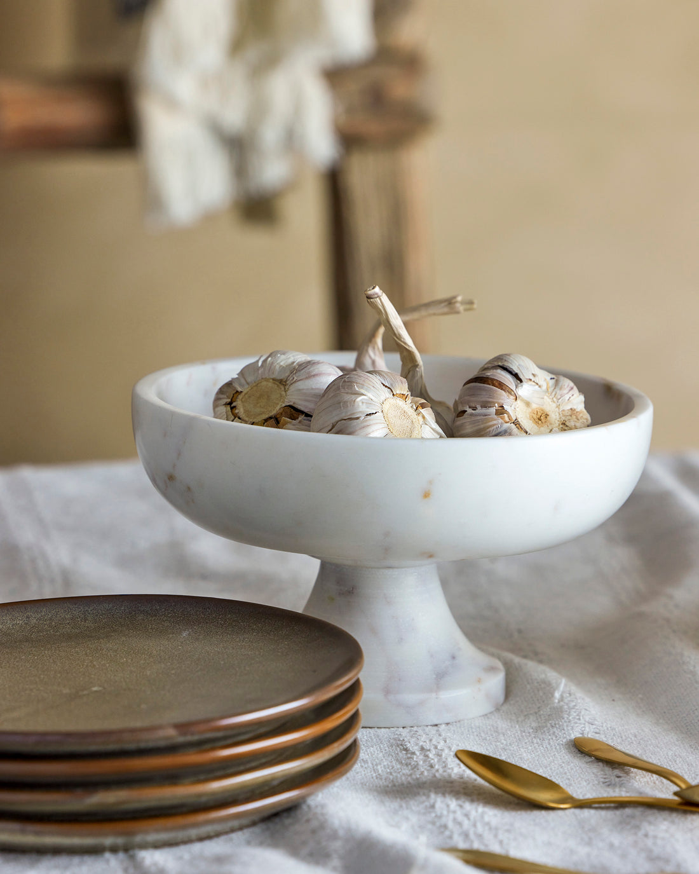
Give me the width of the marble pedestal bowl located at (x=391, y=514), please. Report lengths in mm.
205
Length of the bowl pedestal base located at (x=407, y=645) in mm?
104
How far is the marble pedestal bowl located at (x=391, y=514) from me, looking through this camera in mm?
660
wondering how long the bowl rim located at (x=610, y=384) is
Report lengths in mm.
255
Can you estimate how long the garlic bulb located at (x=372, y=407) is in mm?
53
